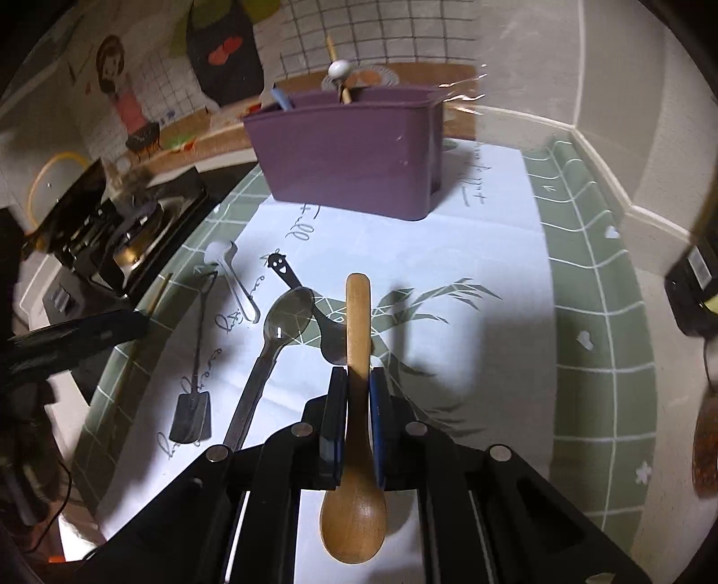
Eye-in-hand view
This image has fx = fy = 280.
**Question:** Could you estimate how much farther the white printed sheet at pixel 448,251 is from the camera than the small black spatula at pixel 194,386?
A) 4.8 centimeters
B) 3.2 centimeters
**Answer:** B

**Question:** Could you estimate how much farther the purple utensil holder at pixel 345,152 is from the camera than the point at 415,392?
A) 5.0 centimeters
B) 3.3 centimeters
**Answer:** A

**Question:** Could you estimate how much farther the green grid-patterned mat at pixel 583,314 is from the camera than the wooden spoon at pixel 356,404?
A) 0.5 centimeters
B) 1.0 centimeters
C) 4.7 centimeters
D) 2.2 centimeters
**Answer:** C

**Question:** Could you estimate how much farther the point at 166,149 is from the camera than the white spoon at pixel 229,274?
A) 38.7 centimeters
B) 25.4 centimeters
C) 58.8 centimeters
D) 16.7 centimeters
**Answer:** B

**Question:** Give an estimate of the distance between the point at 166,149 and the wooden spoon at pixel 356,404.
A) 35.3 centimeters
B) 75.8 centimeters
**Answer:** B

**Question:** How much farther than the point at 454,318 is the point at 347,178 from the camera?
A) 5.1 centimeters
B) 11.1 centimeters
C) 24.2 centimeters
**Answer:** A

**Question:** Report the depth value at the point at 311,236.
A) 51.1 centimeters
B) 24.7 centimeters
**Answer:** B

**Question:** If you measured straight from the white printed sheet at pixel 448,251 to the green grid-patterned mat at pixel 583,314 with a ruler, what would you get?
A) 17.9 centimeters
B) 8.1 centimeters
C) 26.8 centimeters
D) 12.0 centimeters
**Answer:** D

